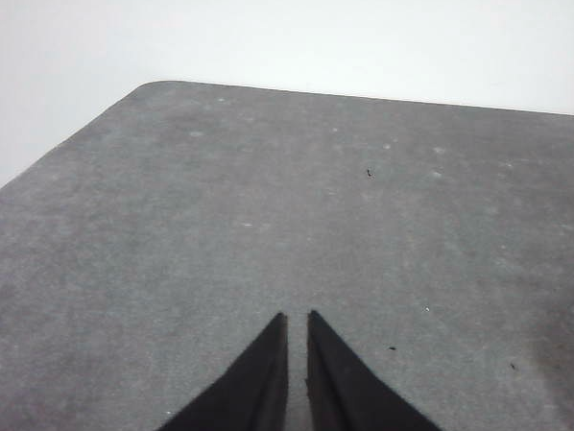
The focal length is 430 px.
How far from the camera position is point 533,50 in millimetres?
658

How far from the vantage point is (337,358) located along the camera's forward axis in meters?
0.093

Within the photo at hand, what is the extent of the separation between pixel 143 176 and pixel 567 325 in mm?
389

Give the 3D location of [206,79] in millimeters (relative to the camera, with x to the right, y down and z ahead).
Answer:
(-131, -223, 722)

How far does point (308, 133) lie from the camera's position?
1.871 ft

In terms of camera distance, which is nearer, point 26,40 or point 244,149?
point 244,149

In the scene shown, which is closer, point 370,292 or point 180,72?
point 370,292

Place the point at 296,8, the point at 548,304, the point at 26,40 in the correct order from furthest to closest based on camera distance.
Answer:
1. the point at 26,40
2. the point at 296,8
3. the point at 548,304

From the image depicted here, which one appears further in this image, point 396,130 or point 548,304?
point 396,130

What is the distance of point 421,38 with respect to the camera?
663 millimetres

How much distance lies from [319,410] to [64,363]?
0.206 m

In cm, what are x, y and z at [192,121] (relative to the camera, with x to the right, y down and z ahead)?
(-12.5, -12.5, 58.4)

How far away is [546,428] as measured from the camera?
230 millimetres

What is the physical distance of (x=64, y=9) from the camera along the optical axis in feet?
2.200

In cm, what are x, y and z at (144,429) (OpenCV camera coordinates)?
(-7.2, 10.8, 22.1)

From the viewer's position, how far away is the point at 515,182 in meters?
0.482

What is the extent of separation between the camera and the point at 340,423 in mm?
75

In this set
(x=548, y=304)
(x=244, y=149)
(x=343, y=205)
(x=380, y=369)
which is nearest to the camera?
(x=380, y=369)

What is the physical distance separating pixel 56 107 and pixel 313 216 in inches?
22.61

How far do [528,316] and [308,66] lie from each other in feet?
1.708

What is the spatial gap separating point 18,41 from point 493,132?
0.731m

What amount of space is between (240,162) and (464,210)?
24.0cm

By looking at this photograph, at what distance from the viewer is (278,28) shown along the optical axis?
67.1 cm
